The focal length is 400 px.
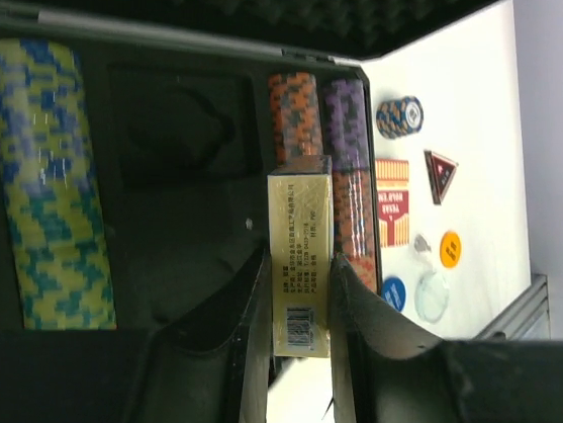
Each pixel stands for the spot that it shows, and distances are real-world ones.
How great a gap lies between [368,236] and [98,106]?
0.207m

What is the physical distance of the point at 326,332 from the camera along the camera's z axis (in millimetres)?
138

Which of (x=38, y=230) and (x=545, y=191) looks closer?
(x=38, y=230)

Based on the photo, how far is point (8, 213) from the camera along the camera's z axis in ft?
0.582

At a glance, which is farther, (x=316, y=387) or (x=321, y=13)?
(x=316, y=387)

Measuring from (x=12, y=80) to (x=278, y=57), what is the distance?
0.157 meters

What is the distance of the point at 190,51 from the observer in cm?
23.1

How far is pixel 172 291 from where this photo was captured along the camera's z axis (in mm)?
244

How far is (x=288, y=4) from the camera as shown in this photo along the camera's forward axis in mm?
243

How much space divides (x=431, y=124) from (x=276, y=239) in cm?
41.1

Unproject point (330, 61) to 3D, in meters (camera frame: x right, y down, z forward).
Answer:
(0.038, -0.116, 0.302)

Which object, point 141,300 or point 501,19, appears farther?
point 501,19

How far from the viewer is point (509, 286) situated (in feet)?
2.113

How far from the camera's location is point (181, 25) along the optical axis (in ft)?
0.723

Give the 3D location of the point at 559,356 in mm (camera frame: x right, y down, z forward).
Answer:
(23, 12, 31)

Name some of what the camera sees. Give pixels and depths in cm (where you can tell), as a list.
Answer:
- orange button [450,249]: 51.8 cm
- clear disc [433,295]

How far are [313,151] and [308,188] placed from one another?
146 millimetres

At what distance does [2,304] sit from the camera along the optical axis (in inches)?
7.08
